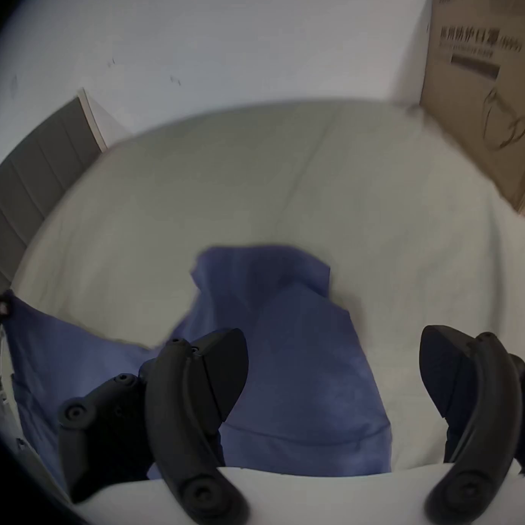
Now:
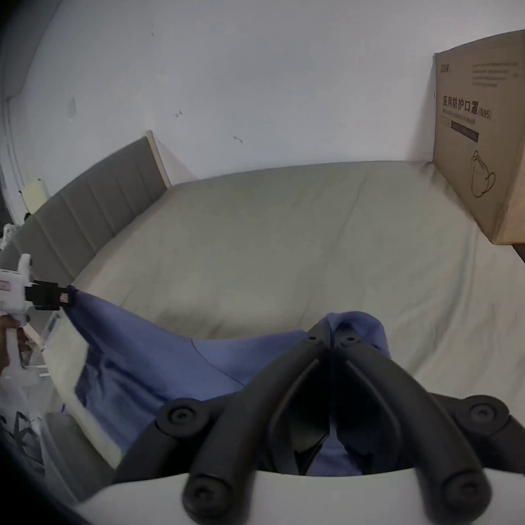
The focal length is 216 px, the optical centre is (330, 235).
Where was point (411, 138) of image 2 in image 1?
[394, 76]
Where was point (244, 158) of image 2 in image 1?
[183, 103]
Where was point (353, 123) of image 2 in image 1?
[321, 52]
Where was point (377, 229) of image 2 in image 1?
[355, 184]
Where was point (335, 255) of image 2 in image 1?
[282, 231]
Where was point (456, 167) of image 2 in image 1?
[457, 111]
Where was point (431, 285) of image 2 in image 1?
[455, 289]
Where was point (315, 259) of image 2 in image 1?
[247, 239]
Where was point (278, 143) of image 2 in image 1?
[223, 81]
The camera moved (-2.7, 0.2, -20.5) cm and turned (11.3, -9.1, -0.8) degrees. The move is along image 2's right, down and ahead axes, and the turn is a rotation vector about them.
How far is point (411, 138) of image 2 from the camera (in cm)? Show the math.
Match in image 1: (394, 76)
Lens distortion: too large to triangulate
Depth by eye ~ 87.5 cm
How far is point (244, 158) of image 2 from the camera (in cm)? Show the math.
Match in image 1: (183, 103)
Lens distortion: too large to triangulate
Depth by eye ~ 100.0 cm
